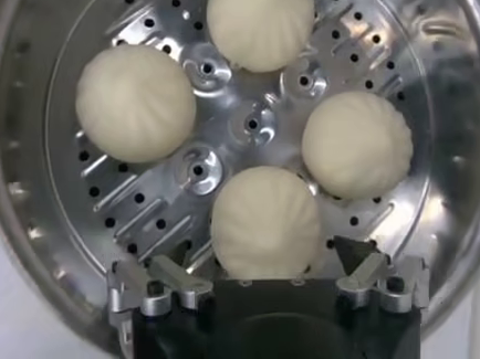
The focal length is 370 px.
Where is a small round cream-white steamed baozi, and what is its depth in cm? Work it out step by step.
Pixel: (263, 214)
Endpoints: (211, 223), (320, 223)
Apparent size = 320 − 211 = 109 px
Physical size ≈ 6.6 cm
Distance = focal length × physical size / apparent size = 370 × 6.6 / 109 = 22.4 cm
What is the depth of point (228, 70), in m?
0.26
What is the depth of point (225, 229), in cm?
21.6
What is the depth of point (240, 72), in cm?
26.4
